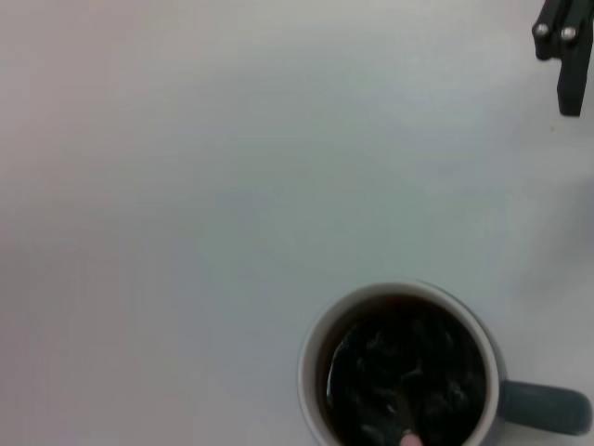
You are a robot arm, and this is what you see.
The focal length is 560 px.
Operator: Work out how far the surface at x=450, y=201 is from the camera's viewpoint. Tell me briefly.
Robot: The surface at x=450, y=201 sits 33.0 centimetres from the camera.
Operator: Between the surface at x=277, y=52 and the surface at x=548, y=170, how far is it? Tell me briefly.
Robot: The 3D distance between the surface at x=548, y=170 and the surface at x=277, y=52 comes to 19.6 centimetres.
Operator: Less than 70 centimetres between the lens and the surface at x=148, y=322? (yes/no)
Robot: Yes
